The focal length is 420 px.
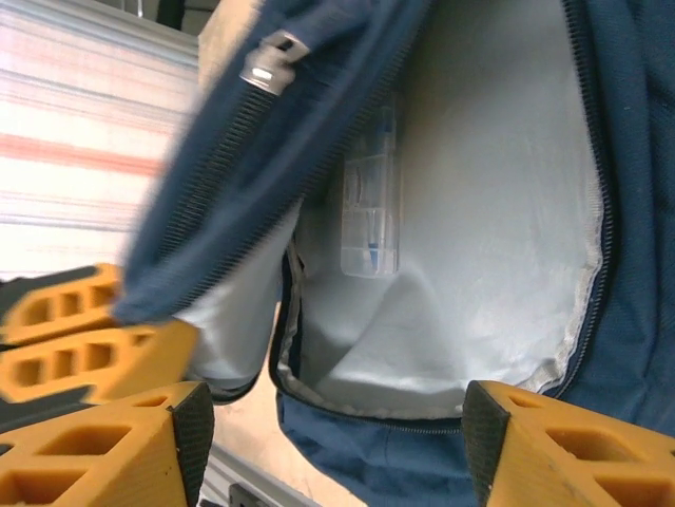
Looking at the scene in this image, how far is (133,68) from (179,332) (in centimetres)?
74.4

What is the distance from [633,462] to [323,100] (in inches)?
3.97

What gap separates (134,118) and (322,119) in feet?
2.414

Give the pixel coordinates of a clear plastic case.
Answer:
[369, 202]

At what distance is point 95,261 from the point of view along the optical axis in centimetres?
67.3

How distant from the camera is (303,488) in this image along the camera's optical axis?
42.3 centimetres

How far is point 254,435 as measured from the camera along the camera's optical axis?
20.22 inches

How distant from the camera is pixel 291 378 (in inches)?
9.96

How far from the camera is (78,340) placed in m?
0.147

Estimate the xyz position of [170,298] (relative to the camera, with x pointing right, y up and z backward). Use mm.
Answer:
(-49, -14, -123)

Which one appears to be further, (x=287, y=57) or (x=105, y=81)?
(x=105, y=81)

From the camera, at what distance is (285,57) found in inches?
4.25

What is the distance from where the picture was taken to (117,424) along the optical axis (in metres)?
0.072

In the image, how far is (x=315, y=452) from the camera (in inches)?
9.73

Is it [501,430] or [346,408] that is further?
[346,408]

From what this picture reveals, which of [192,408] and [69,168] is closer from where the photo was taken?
[192,408]

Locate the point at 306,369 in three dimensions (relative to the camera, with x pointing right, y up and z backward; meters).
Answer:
(-0.018, -0.075, -0.265)

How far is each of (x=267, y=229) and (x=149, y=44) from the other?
2.619 feet
